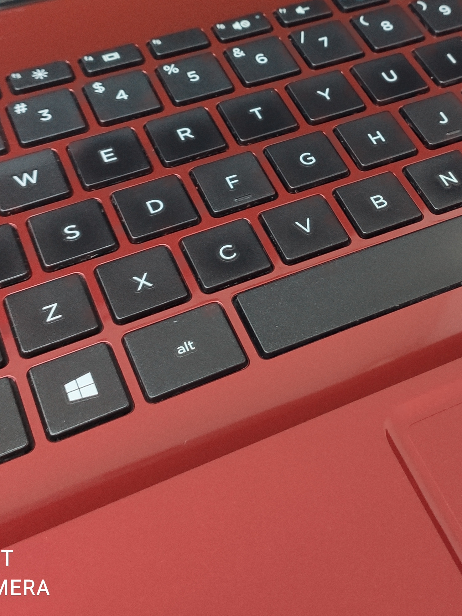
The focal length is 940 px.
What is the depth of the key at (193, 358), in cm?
18.4
